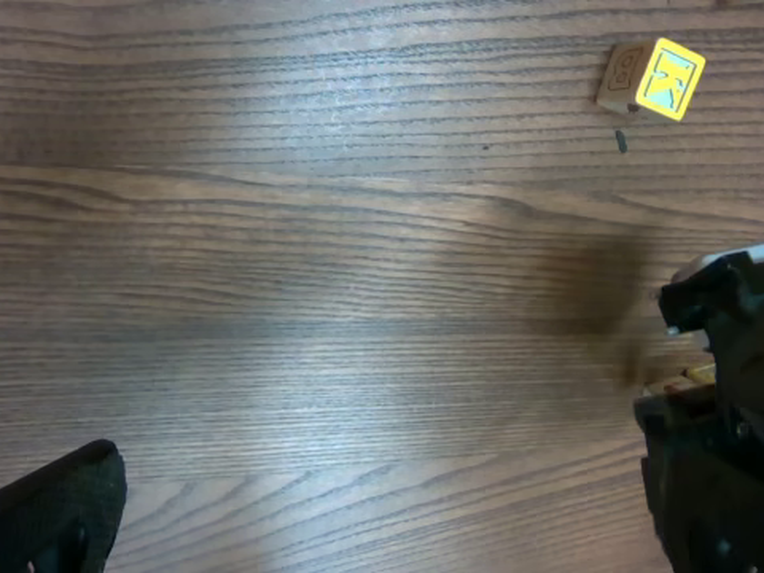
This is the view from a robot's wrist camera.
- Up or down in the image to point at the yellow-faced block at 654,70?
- Up.
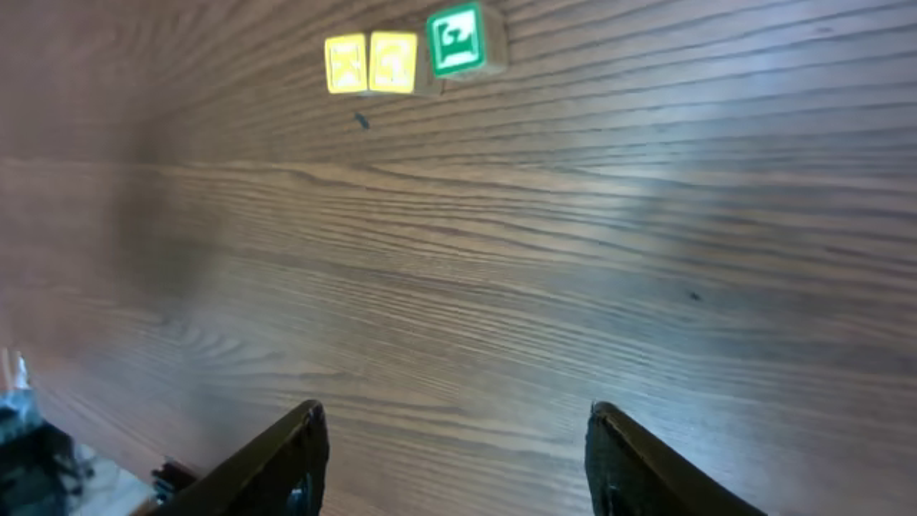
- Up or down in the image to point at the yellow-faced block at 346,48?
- Up.
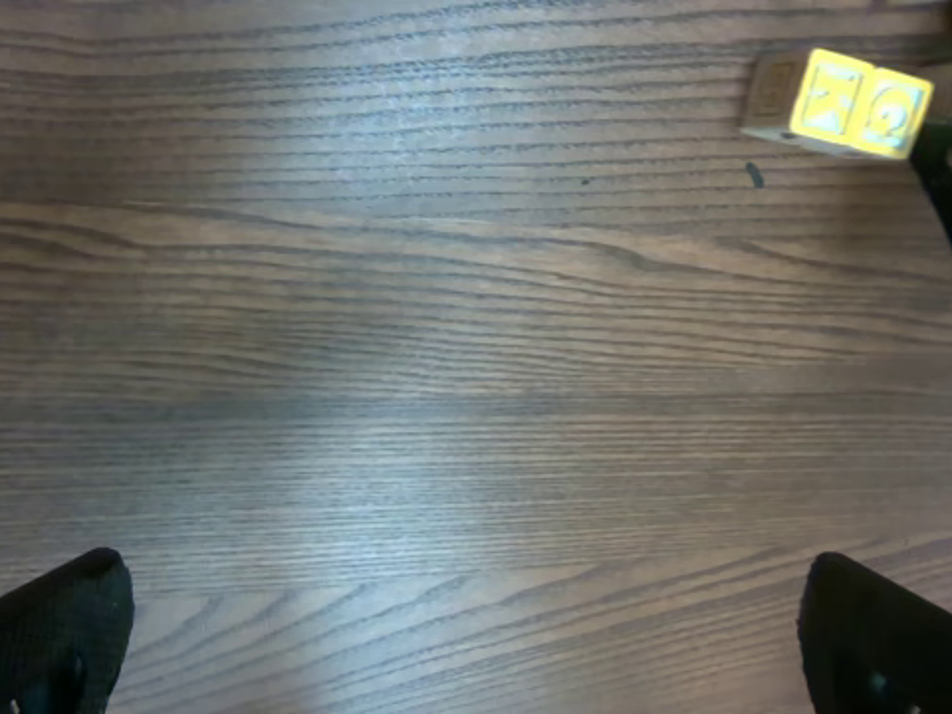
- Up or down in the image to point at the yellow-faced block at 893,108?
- Up.
